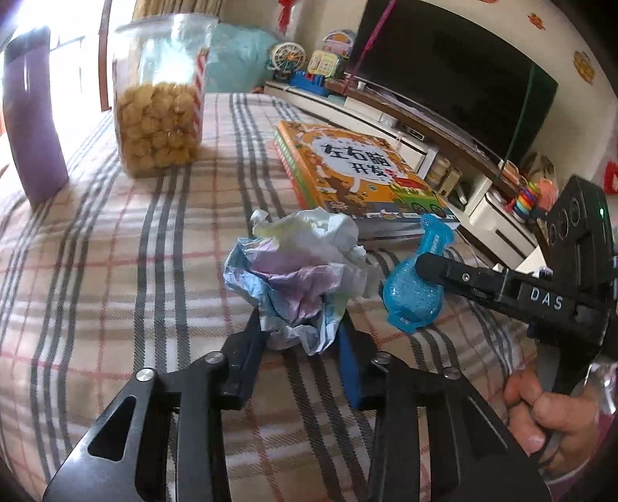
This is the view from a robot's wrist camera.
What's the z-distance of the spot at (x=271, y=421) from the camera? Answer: 8.9 cm
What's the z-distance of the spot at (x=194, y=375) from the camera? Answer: 6.6 cm
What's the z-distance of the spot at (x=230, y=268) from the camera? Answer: 10.6 cm
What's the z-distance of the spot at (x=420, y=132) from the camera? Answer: 101.3 cm
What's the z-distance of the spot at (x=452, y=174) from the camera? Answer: 105.3 cm
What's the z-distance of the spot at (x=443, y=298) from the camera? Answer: 15.2 cm
